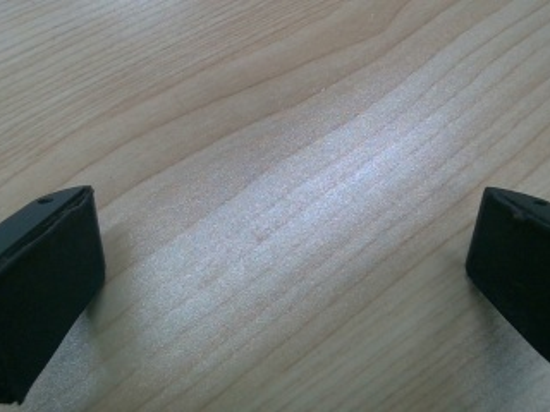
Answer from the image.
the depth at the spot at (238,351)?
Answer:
about 90 millimeters
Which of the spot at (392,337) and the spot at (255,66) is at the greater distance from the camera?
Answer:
the spot at (255,66)
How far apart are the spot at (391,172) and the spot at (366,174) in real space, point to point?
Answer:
about 7 millimeters
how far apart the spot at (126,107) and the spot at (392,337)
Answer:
about 101 millimeters
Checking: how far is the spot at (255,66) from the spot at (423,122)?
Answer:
about 57 millimeters
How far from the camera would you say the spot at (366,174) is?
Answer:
about 110 millimeters
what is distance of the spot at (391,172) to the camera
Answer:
about 110 millimeters
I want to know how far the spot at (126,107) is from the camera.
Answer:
about 115 millimeters
